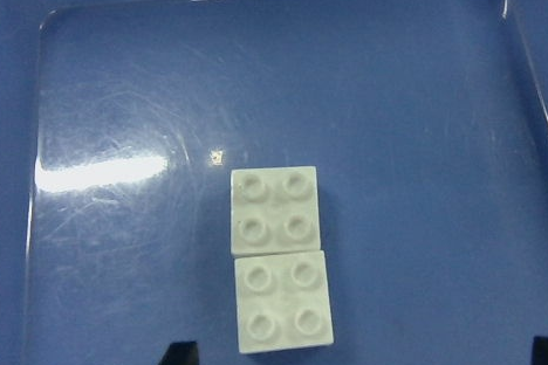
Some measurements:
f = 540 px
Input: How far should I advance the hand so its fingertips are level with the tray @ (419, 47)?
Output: Approx. 0.098 m.
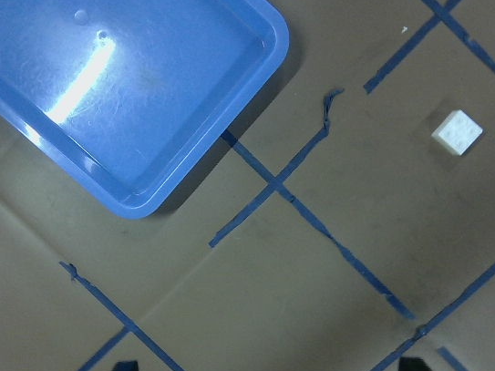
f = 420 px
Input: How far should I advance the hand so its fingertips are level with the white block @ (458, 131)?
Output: Approx. 0.280 m.
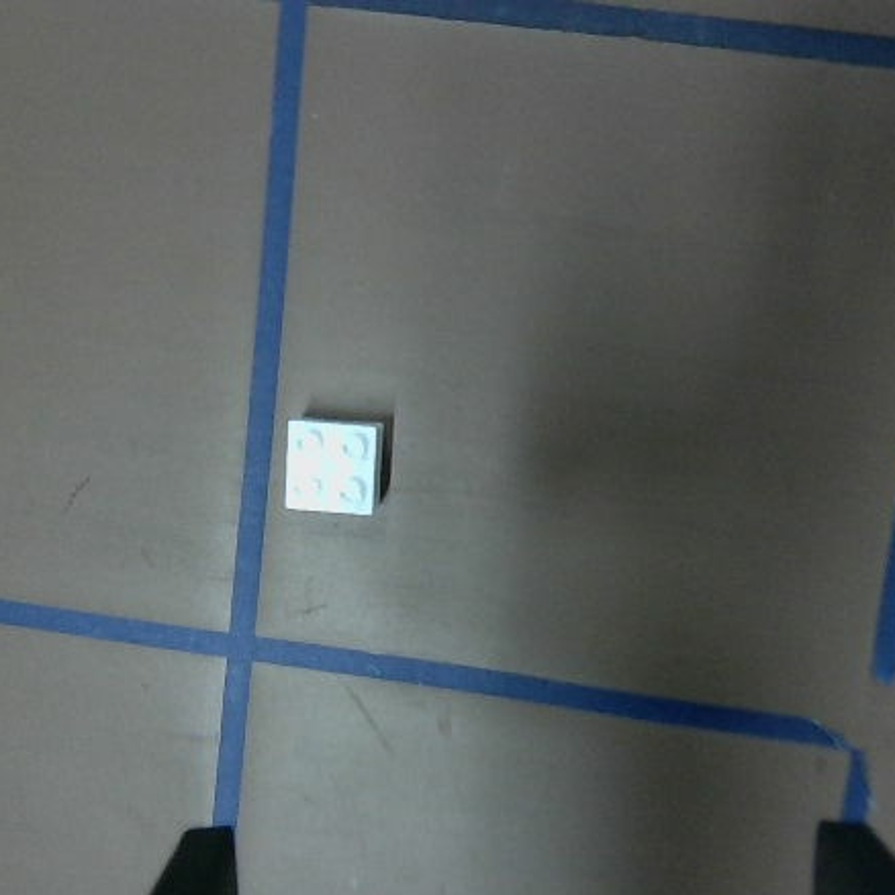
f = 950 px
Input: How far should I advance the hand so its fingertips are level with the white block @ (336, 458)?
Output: Approx. 0.186 m.
